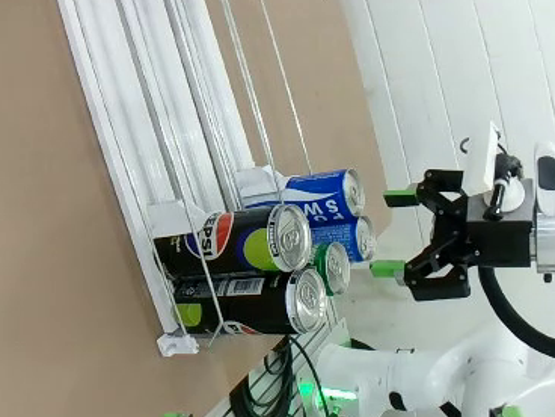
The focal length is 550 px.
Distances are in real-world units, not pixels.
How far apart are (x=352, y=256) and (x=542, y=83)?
151.4 cm

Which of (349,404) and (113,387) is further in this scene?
(349,404)

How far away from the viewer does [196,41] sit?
1.943 ft

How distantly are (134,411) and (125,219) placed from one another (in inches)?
6.81

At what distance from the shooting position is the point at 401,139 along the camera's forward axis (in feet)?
6.654

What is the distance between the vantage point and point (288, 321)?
1.419 feet

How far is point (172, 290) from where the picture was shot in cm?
49.5

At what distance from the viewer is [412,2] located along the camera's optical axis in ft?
6.080

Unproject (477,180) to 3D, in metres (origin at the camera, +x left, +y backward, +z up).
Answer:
(-0.173, -0.454, 0.026)

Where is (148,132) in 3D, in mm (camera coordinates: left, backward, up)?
(122, -507, 73)

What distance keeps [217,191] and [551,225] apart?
342 millimetres

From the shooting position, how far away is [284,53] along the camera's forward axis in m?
0.774

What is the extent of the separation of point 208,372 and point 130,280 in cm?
14.3

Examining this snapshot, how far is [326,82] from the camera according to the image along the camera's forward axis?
34.94 inches

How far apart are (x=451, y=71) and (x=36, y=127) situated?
1.724 metres

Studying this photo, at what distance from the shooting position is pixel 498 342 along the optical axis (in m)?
0.873

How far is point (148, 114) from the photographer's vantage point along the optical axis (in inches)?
20.14

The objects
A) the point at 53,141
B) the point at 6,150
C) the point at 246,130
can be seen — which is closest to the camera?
the point at 6,150

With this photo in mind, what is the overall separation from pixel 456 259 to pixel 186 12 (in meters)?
0.390

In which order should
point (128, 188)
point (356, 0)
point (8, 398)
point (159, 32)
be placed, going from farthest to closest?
point (356, 0)
point (159, 32)
point (128, 188)
point (8, 398)

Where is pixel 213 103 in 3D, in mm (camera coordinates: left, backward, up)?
(71, -603, 118)

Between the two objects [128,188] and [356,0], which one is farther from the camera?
[356,0]

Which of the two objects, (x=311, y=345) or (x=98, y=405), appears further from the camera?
(x=311, y=345)
